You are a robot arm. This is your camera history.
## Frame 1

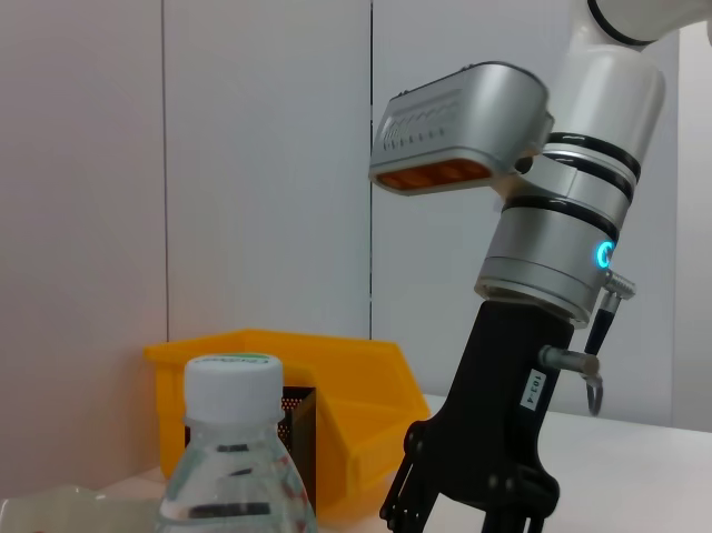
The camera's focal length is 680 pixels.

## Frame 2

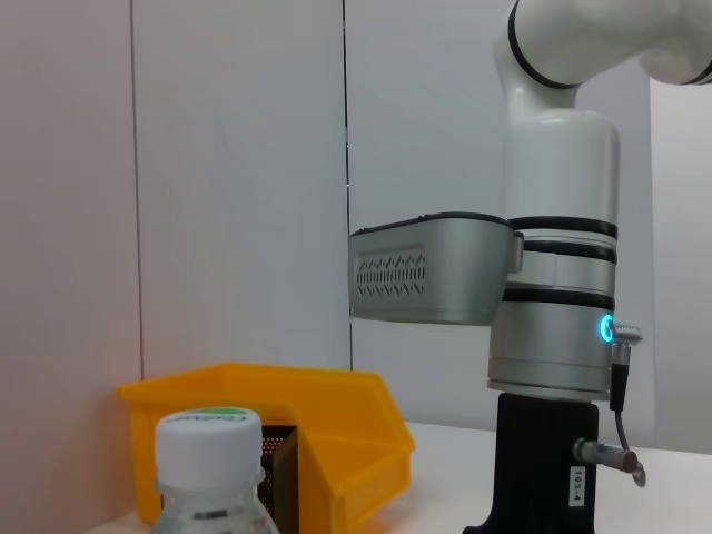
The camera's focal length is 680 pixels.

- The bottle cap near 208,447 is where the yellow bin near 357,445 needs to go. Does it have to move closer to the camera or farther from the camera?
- closer
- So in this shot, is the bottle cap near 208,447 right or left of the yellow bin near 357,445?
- left
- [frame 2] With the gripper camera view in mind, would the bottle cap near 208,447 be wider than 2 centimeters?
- yes
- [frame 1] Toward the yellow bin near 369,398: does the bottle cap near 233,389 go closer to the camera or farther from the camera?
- farther
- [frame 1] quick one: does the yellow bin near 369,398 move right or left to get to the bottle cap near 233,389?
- left
